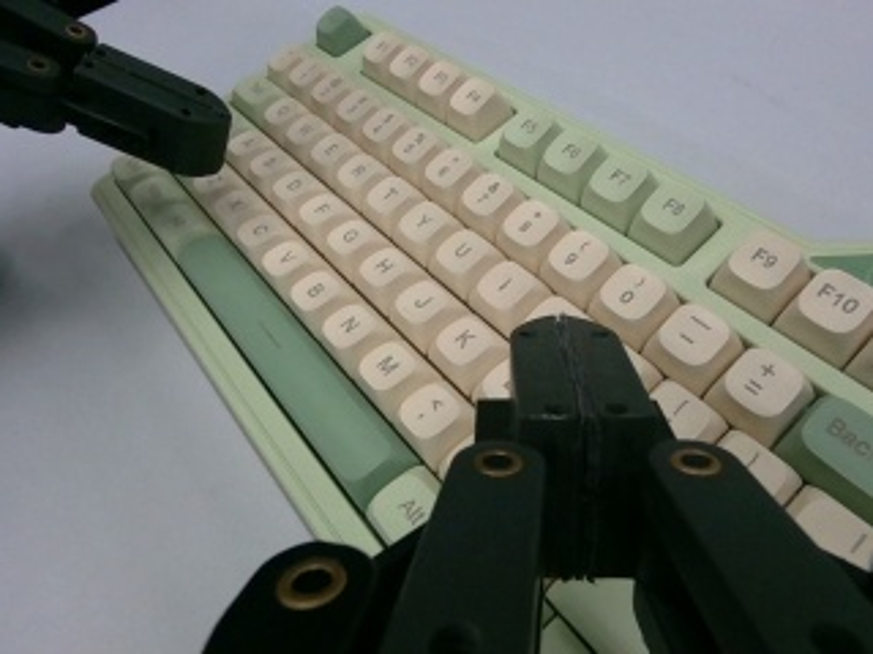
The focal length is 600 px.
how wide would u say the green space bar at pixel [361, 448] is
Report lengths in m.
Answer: 0.017 metres
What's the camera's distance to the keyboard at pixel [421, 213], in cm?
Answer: 18.3 centimetres
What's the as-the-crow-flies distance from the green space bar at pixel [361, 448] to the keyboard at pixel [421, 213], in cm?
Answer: 7.6 centimetres
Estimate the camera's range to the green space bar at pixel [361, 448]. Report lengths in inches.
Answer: 5.6 inches
